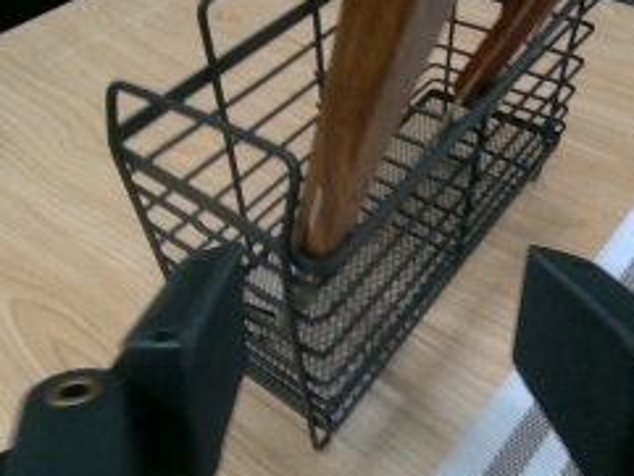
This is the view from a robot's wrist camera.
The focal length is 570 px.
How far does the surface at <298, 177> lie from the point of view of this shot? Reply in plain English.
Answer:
It's 5.1 inches away.
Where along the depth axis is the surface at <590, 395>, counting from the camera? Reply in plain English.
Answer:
The depth is 3.1 inches.
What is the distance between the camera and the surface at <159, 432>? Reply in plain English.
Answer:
Estimated at 2.8 inches.
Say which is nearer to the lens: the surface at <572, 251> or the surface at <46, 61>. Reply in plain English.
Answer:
The surface at <572, 251> is nearer the lens.
